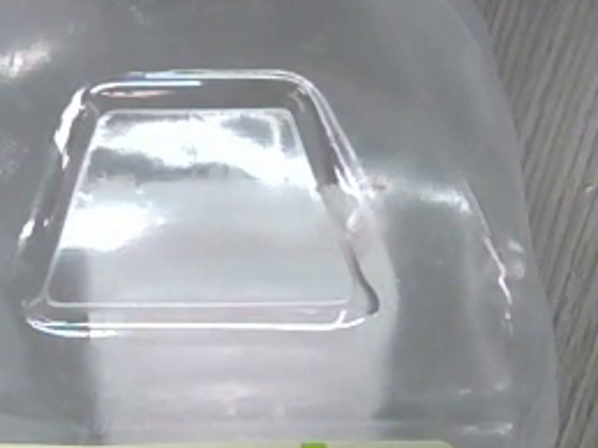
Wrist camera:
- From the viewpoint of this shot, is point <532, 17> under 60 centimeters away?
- yes
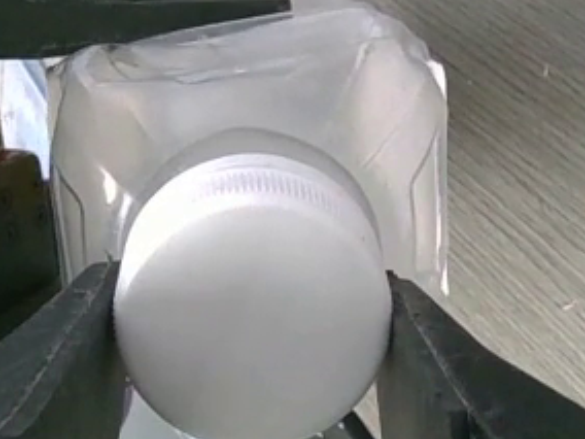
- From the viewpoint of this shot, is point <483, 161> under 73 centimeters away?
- yes
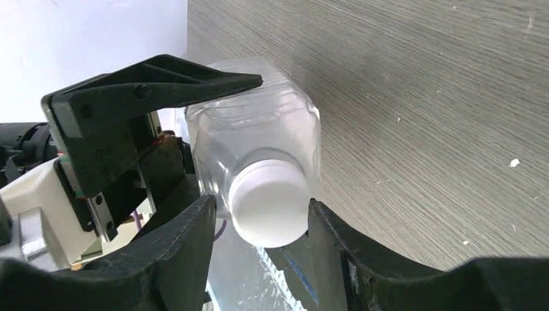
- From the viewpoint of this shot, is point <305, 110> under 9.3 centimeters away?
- no
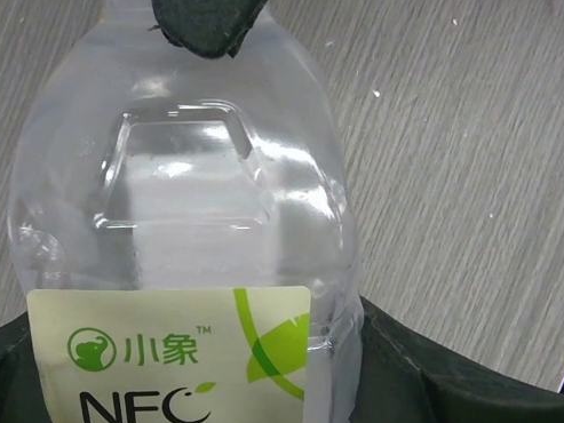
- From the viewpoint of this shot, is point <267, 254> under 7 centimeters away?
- no
